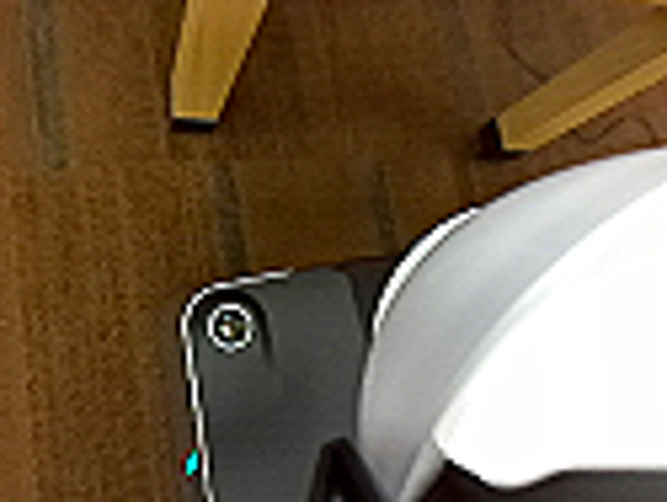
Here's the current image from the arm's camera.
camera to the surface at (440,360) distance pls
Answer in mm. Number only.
161
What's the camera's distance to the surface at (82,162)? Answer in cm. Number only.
81.1
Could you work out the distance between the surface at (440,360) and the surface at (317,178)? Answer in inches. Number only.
32.9
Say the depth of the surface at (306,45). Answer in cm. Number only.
102.3
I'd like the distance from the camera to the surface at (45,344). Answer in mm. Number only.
743
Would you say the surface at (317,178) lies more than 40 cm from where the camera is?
Yes
